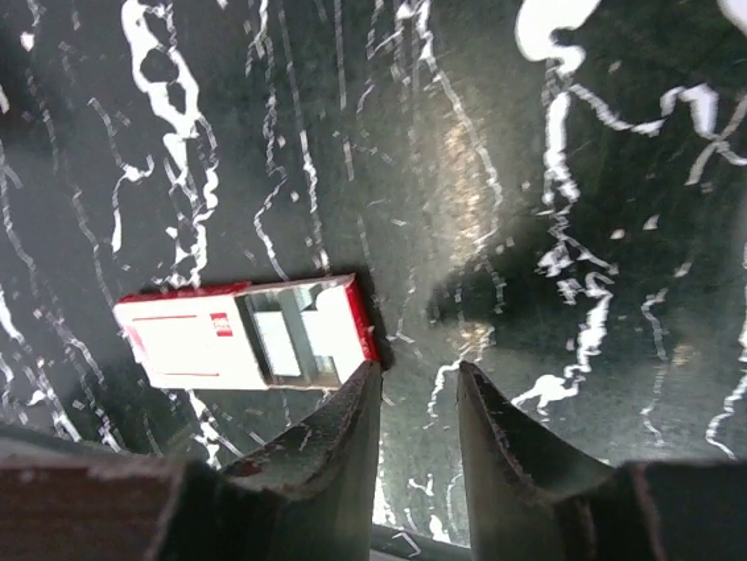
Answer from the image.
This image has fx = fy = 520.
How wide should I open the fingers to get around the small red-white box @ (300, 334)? It measures about 0.041 meters.
